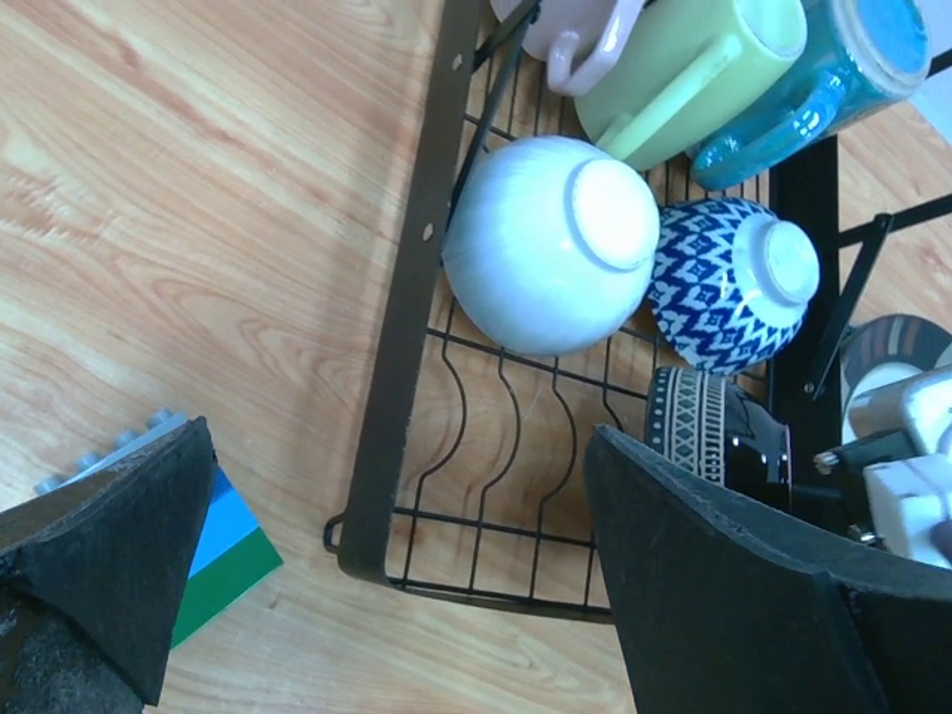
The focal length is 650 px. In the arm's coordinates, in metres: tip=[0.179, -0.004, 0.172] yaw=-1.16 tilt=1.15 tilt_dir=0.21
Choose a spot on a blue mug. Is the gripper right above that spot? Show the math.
Blue mug: pixel (859, 70)
Spot straight below the gripper: (250, 470)
Offset right in the picture ≈ 0.273 m
Offset up in the picture ≈ 0.207 m
Picture right, in the arm's axes = (cos(yaw), sin(yaw)) = (cos(-1.16), sin(-1.16)) = (0.399, -0.917)
Picture up, in the arm's axes = (-sin(yaw), cos(yaw)) = (0.917, 0.399)
Move = offset right × picture right + offset up × picture up = 0.273 × (0.399, -0.917) + 0.207 × (0.917, 0.399) = (0.299, -0.168) m
Target = tip + move = (0.179, -0.004) + (0.299, -0.168) = (0.478, -0.172) m
Length of the move = √(0.299² + (-0.168)²) = 0.343 m
Lined up (within 0.02 m)? 0.343 ≥ 0.02, so no
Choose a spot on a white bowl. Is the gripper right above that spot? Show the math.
White bowl: pixel (552, 237)
Spot straight below the gripper: (250, 470)
Offset right in the picture ≈ 0.113 m
Offset up in the picture ≈ 0.105 m
Picture right, in the arm's axes = (cos(yaw), sin(yaw)) = (cos(-1.16), sin(-1.16)) = (0.399, -0.917)
Picture up, in the arm's axes = (-sin(yaw), cos(yaw)) = (0.917, 0.399)
Move = offset right × picture right + offset up × picture up = 0.113 × (0.399, -0.917) + 0.105 × (0.917, 0.399) = (0.141, -0.062) m
Target = tip + move = (0.179, -0.004) + (0.141, -0.062) = (0.320, -0.066) m
Length of the move = √(0.141² + (-0.062)²) = 0.154 m
Lined up (within 0.02 m)? 0.154 ≥ 0.02, so no
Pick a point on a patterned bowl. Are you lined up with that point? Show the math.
Patterned bowl: pixel (737, 274)
Spot straight below the gripper: (250, 470)
Offset right in the picture ≈ 0.251 m
Offset up in the picture ≈ 0.112 m
Picture right, in the arm's axes = (cos(yaw), sin(yaw)) = (cos(-1.16), sin(-1.16)) = (0.399, -0.917)
Picture up, in the arm's axes = (-sin(yaw), cos(yaw)) = (0.917, 0.399)
Move = offset right × picture right + offset up × picture up = 0.251 × (0.399, -0.917) + 0.112 × (0.917, 0.399) = (0.203, -0.185) m
Target = tip + move = (0.179, -0.004) + (0.203, -0.185) = (0.382, -0.189) m
Length of the move = √(0.203² + (-0.185)²) = 0.275 m
Lined up (within 0.02 m)? 0.275 ≥ 0.02, so no
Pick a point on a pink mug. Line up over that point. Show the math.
Pink mug: pixel (595, 30)
Spot straight below the gripper: (250, 470)
Offset right in the picture ≈ 0.150 m
Offset up in the picture ≈ 0.228 m
Picture right, in the arm's axes = (cos(yaw), sin(yaw)) = (cos(-1.16), sin(-1.16)) = (0.399, -0.917)
Picture up, in the arm's axes = (-sin(yaw), cos(yaw)) = (0.917, 0.399)
Move = offset right × picture right + offset up × picture up = 0.150 × (0.399, -0.917) + 0.228 × (0.917, 0.399) = (0.269, -0.047) m
Target = tip + move = (0.179, -0.004) + (0.269, -0.047) = (0.448, -0.051) m
Length of the move = √(0.269² + (-0.047)²) = 0.273 m
Lined up to begin with (within 0.02 m)? 0.273 ≥ 0.02, so no
